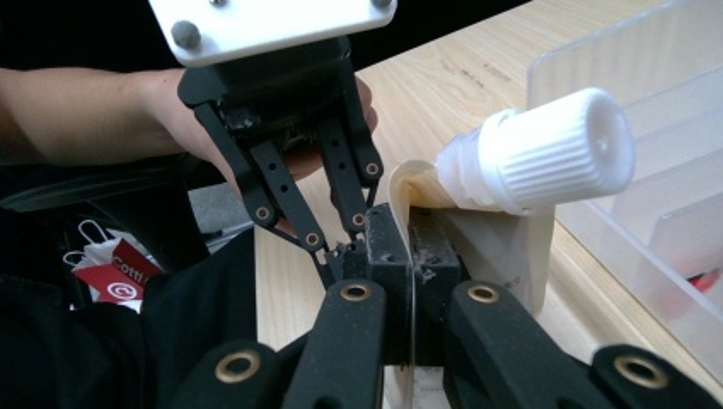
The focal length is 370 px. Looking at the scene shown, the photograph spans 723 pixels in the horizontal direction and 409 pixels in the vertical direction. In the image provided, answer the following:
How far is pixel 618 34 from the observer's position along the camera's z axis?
227 mm

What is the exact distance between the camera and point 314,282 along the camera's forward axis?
0.274 m

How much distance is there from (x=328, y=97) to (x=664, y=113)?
0.207 metres

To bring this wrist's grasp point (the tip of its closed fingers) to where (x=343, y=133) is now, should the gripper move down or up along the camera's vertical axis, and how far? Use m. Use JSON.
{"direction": "up", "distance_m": 0.037}

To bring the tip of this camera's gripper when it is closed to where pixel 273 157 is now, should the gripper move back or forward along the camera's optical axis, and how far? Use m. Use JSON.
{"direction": "forward", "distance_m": 0.041}

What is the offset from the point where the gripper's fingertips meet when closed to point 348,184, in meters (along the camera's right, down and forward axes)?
(-0.014, -0.015, 0.047)

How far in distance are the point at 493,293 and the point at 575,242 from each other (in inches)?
7.79

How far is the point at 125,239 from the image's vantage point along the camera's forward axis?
1.173 meters

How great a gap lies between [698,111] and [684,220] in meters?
0.109

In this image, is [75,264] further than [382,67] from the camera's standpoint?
Yes

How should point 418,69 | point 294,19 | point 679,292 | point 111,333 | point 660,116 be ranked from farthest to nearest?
point 418,69 > point 111,333 > point 660,116 > point 679,292 > point 294,19

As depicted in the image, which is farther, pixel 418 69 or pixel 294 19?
pixel 418 69

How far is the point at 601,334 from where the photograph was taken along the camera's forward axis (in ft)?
0.632

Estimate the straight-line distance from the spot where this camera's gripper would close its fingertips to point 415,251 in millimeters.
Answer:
27

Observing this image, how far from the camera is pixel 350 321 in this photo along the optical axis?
0.063 metres

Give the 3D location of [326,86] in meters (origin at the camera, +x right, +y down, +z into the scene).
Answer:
(-0.015, -0.050, 0.156)

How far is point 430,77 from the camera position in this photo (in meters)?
0.436

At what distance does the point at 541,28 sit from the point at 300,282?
0.412 meters

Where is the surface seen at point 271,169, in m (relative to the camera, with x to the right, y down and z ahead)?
(-0.038, -0.015, 0.156)

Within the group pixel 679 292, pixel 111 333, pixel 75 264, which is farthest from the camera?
pixel 75 264

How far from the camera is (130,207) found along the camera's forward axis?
15.58 inches

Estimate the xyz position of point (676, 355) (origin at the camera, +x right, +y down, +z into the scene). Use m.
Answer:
(0.151, 0.073, 0.177)

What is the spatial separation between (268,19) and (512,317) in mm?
94

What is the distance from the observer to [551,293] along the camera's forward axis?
21.5 cm

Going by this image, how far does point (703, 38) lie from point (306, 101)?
0.837 ft

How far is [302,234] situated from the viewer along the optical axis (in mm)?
152
